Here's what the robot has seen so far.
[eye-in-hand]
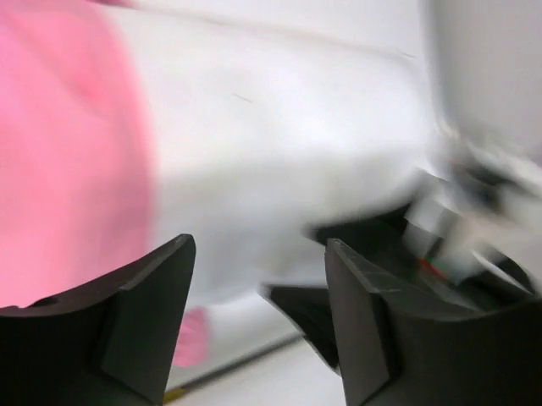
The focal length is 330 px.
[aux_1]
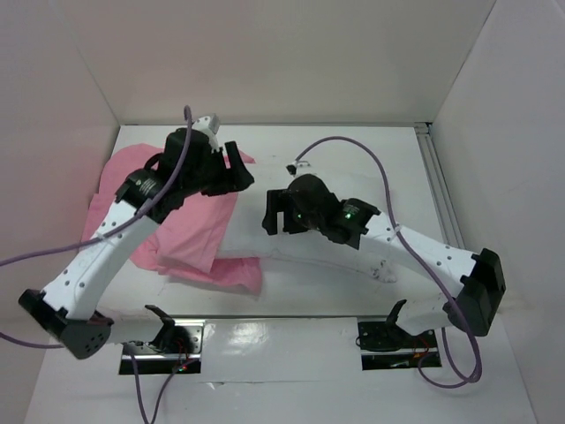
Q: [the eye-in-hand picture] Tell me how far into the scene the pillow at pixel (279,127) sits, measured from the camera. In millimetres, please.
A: I'd say 336 millimetres.
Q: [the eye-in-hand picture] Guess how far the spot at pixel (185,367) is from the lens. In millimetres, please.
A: Close to 427 millimetres.
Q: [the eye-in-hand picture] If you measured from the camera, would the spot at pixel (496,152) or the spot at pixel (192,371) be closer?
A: I'd say the spot at pixel (496,152).
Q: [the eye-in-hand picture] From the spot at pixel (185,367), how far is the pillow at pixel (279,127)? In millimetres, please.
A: ~327 millimetres
